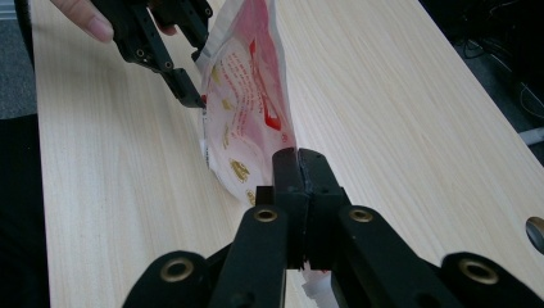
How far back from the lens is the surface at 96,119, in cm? 28.5 cm.
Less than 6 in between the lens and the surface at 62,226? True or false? false
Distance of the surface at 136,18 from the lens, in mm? The depth is 195 mm.
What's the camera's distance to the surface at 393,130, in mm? Around 365 mm.
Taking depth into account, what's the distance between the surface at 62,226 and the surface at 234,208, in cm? It's about 14.8 cm.
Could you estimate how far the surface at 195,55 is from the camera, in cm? It's roughly 24.6 cm from the lens.
